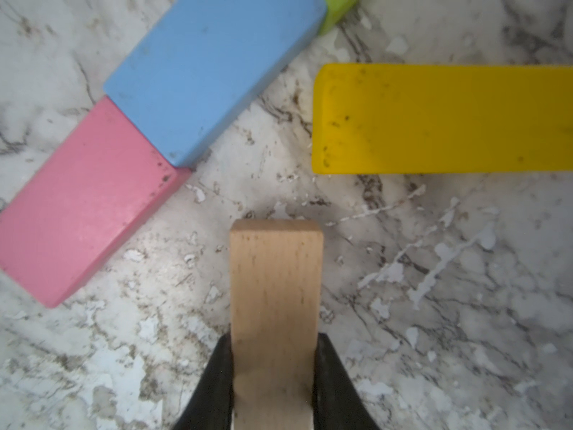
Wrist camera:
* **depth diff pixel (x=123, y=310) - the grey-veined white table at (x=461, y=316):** -2.1 cm
